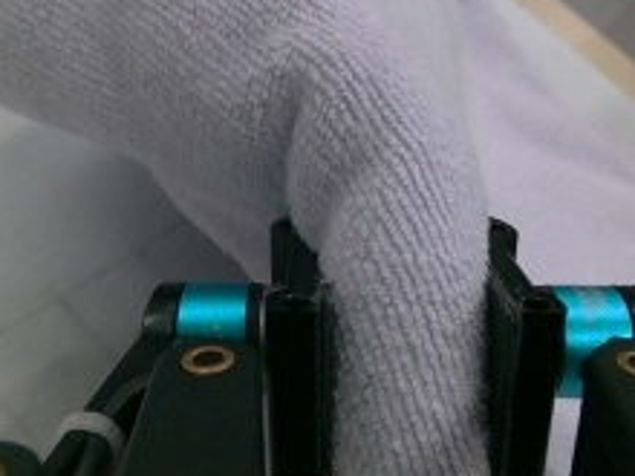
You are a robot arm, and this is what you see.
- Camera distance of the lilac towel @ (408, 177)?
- 8.3 cm.
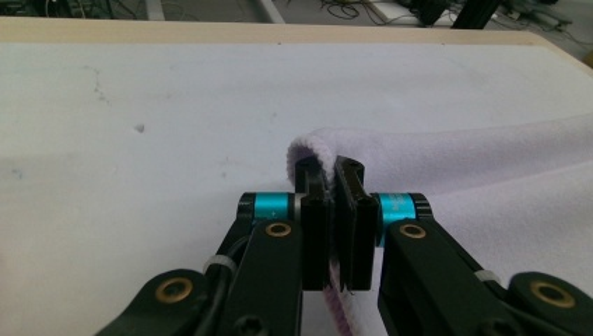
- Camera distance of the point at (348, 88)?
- 24.8 cm.
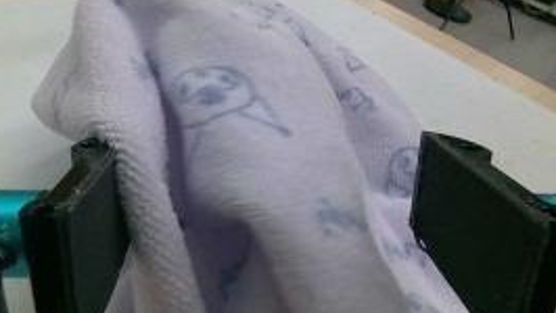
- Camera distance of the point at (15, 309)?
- 14.6 cm.
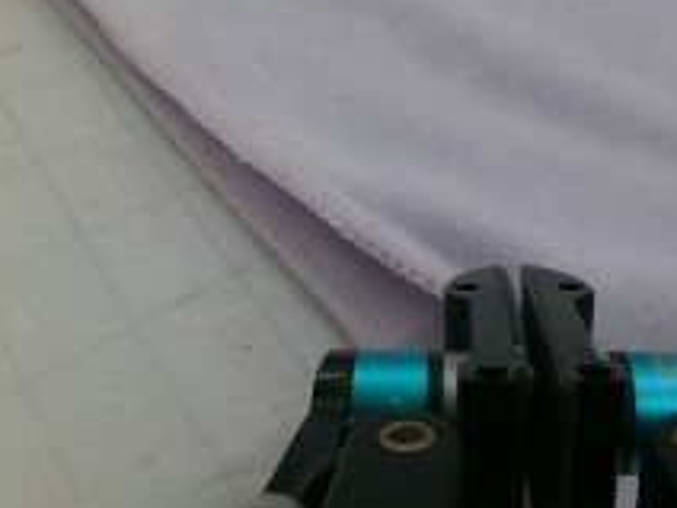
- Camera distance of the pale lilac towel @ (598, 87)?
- 16.5 cm.
